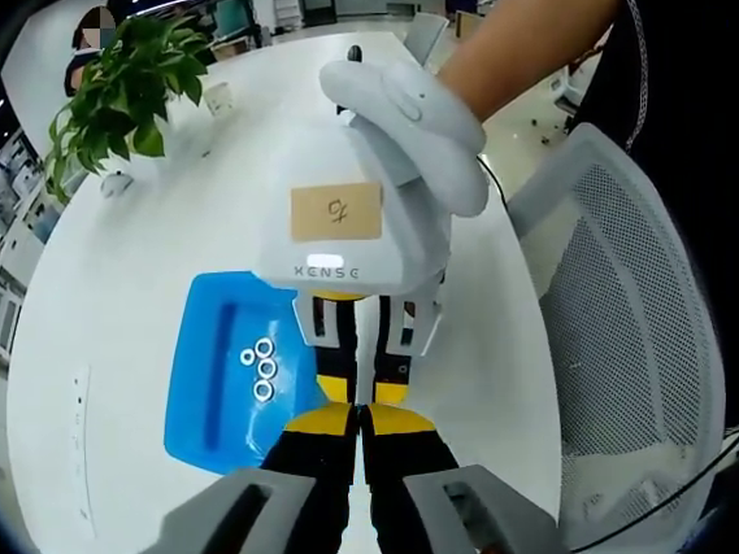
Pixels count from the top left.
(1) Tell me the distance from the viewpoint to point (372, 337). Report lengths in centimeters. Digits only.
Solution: 24.0
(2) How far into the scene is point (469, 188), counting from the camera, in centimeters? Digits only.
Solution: 6.5
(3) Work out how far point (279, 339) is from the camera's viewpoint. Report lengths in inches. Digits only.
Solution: 9.4
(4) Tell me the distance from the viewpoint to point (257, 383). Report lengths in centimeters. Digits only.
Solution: 21.6
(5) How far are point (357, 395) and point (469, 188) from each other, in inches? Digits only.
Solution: 7.7
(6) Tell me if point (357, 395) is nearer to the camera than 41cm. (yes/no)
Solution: Yes.
